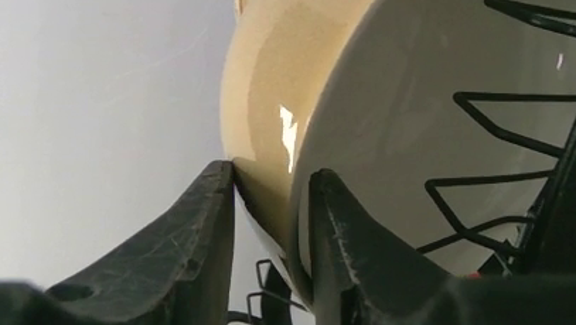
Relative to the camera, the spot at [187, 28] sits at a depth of 0.707 m.
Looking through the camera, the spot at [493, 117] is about 0.180 m away.
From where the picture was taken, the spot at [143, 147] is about 0.761 m away.
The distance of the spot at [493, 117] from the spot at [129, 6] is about 0.587 m.
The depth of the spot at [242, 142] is 0.140 m.
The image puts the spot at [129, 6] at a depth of 0.688 m.
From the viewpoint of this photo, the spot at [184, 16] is 0.700 m away.
